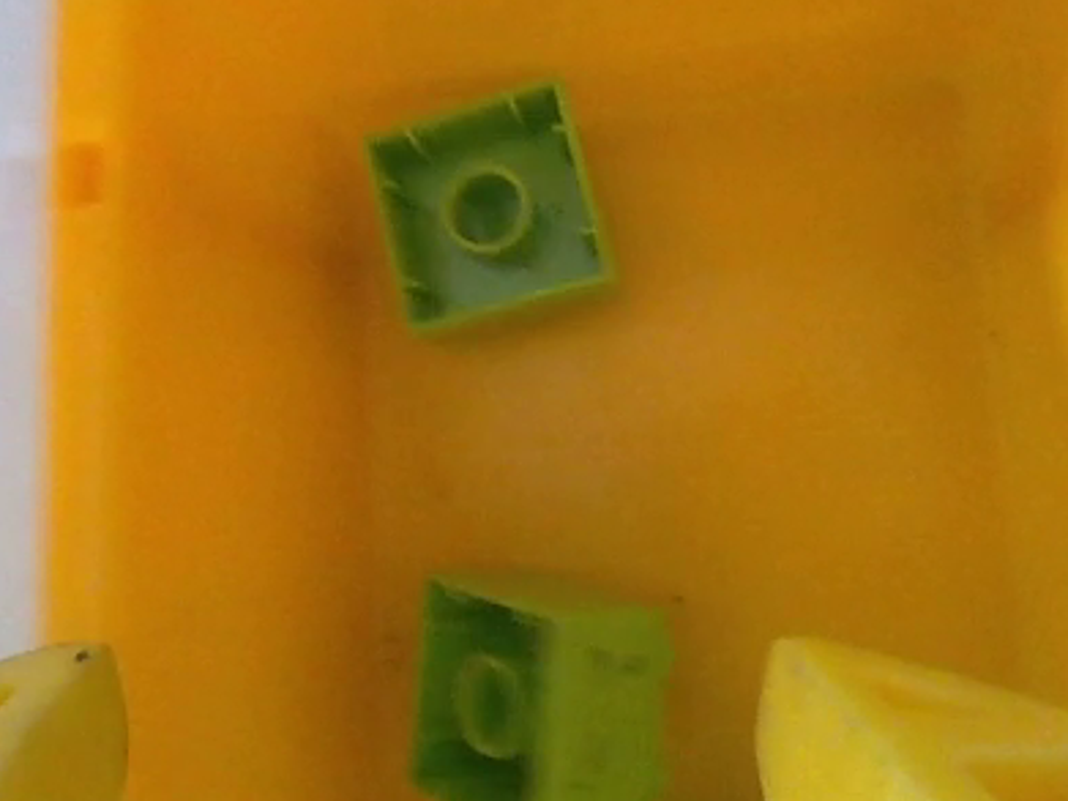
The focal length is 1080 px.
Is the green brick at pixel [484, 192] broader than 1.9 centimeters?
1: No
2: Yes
2: Yes
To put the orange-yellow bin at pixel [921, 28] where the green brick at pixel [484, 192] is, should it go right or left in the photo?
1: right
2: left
2: left
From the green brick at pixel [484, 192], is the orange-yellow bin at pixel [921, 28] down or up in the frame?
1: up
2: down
1: up
